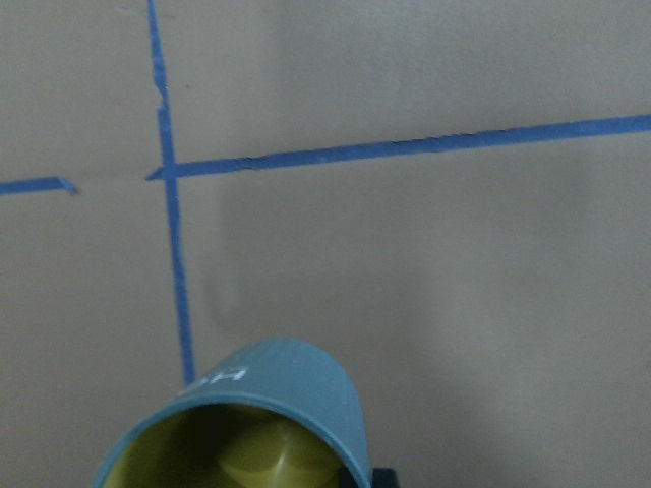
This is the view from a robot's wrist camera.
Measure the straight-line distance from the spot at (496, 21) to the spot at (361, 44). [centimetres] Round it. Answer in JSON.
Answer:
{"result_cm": 9}
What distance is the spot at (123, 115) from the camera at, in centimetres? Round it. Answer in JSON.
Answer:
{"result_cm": 34}
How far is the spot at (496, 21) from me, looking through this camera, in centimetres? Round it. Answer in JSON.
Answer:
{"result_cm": 29}
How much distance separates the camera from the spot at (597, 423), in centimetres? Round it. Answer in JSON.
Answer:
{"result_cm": 30}
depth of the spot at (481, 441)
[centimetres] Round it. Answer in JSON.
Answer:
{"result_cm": 31}
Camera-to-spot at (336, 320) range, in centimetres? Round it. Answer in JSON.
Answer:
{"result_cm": 33}
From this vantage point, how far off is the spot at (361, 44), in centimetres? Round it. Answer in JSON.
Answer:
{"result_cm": 31}
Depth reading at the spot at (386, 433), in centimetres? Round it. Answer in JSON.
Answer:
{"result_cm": 32}
